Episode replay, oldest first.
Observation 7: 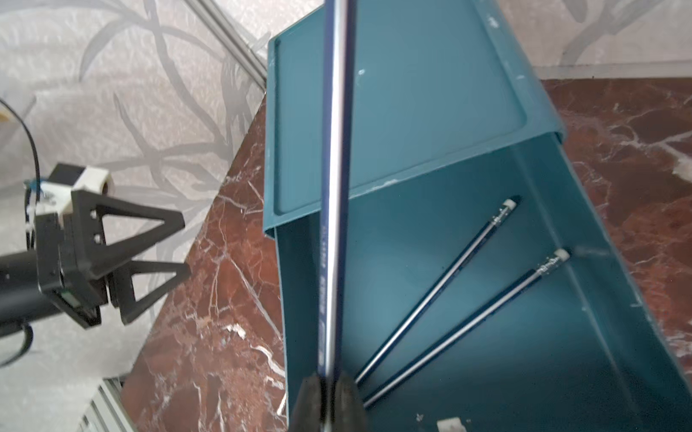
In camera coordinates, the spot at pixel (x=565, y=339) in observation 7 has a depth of 17.7 cm.
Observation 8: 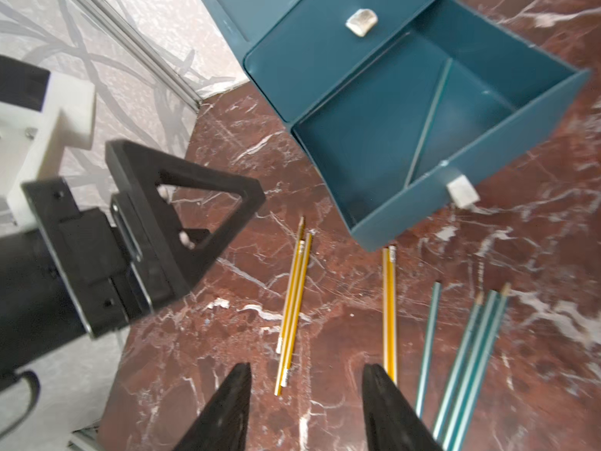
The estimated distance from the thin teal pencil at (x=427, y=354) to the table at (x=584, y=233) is 18.2 cm.
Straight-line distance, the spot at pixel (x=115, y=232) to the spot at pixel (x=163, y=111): 65.9 cm.
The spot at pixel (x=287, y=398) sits 31.9 cm from the camera.
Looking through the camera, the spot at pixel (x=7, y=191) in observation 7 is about 40.2 cm away.
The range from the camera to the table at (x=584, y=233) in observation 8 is 24.0 cm.
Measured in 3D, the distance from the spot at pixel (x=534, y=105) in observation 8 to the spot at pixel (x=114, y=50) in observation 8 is 74.1 cm.
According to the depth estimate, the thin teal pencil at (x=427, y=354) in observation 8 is 26.3 cm from the camera.
